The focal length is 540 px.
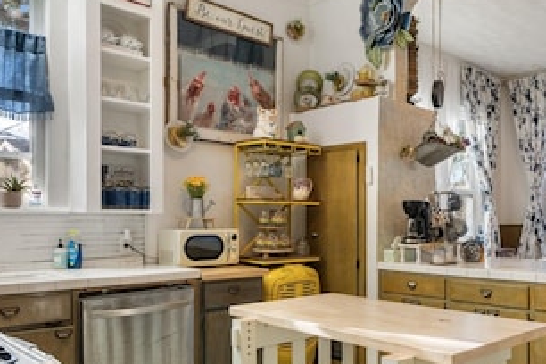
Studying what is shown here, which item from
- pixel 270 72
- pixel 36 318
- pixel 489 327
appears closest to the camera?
pixel 489 327

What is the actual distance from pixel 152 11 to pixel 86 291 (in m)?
1.80

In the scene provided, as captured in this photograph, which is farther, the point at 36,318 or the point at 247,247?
the point at 247,247

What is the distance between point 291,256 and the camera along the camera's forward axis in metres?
4.07

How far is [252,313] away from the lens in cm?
232

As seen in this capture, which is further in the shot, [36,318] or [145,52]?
[145,52]

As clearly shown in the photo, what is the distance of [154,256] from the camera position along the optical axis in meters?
3.85

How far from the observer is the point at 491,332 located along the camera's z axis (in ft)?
5.66

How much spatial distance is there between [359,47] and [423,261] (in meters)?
1.79

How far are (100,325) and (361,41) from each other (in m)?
2.71

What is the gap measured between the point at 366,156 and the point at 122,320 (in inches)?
74.0

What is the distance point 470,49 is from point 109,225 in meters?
4.08

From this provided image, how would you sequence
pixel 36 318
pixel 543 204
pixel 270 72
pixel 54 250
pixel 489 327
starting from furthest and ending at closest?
pixel 543 204 > pixel 270 72 > pixel 54 250 > pixel 36 318 > pixel 489 327

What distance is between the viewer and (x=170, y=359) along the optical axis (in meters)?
3.16

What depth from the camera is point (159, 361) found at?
312 centimetres

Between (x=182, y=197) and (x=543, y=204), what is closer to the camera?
(x=182, y=197)

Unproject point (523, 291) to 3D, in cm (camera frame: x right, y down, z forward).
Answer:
(137, 60, 274)

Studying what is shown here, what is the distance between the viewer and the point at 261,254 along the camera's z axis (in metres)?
3.97

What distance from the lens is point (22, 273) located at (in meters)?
3.35

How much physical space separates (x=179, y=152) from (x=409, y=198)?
1663 millimetres

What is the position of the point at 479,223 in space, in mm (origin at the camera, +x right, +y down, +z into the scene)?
(2464, 490, 6160)

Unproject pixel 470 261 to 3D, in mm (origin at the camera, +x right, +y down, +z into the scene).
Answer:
(1254, 502, 3268)

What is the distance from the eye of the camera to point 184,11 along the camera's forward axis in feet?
13.7
